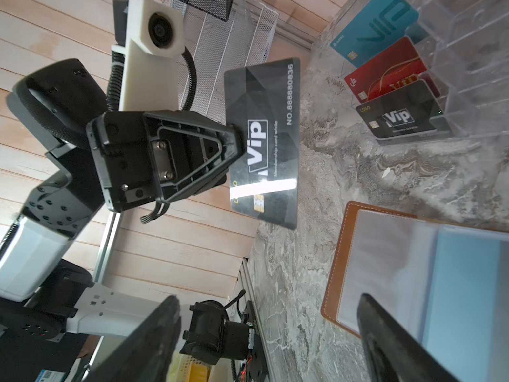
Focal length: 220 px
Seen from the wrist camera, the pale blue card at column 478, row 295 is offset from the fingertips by 13 centimetres to the right.
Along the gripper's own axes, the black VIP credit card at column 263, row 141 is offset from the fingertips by 0 centimetres to the left, 5 centimetres up and 6 centimetres forward.
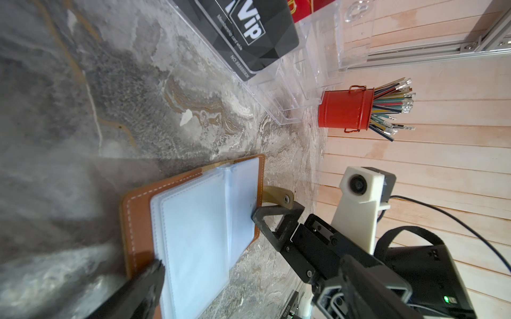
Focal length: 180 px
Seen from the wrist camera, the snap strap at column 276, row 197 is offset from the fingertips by 3 centimetres to the right.
